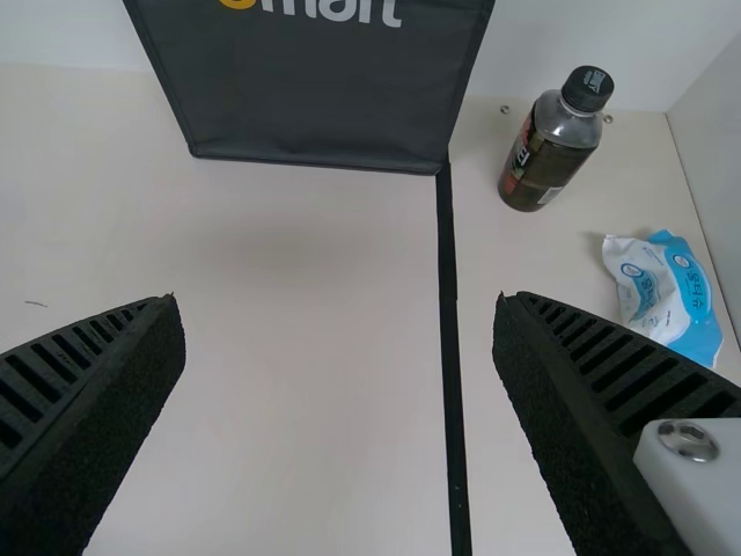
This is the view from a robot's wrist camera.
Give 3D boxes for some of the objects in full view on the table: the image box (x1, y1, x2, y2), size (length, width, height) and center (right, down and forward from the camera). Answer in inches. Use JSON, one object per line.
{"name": "dark plastic bottle", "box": [499, 66, 614, 212], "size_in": [2.6, 1.9, 6.4], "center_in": [7.1, -5.0, 18.1]}

